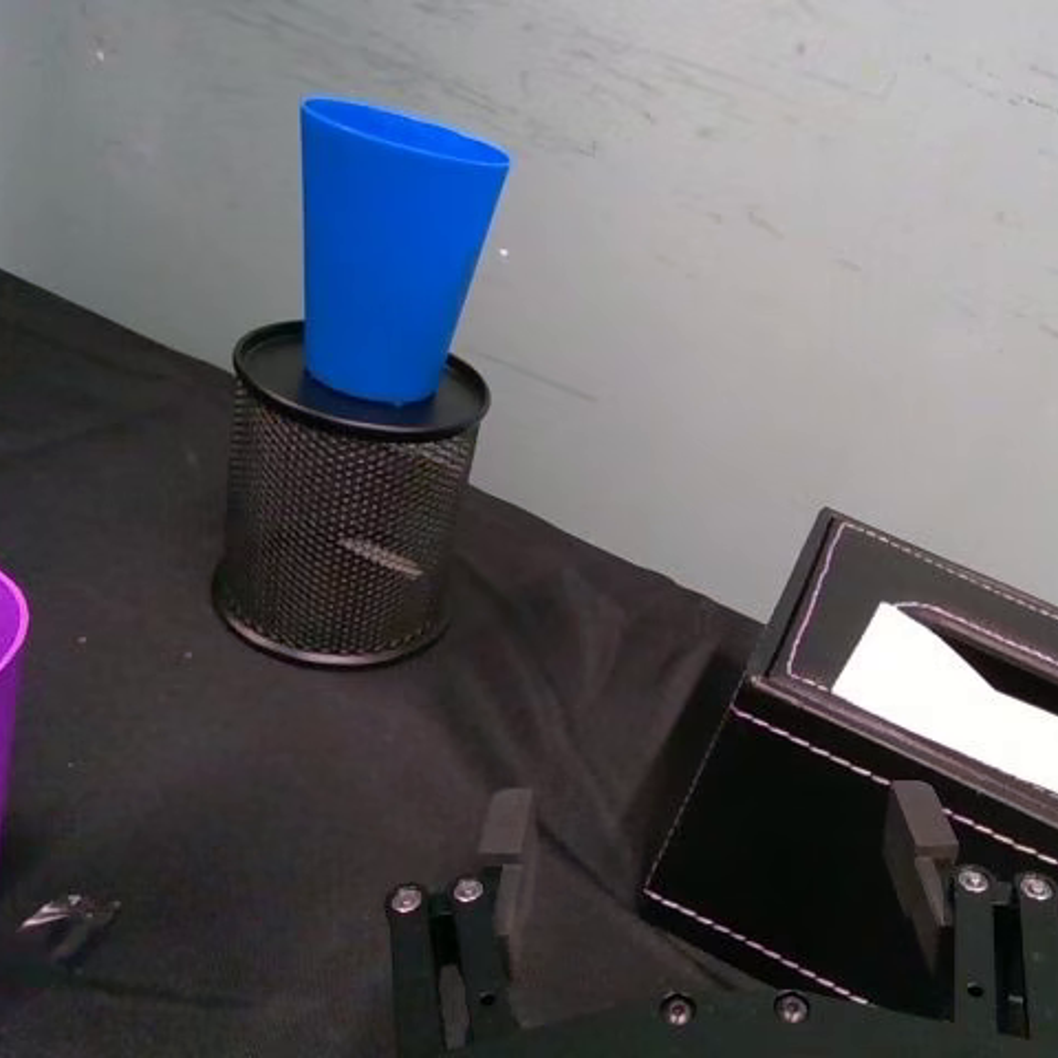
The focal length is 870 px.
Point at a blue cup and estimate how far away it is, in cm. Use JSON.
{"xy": [402, 188], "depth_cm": 24.2}
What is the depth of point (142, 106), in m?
0.76
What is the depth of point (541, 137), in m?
0.66
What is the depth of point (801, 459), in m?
0.70
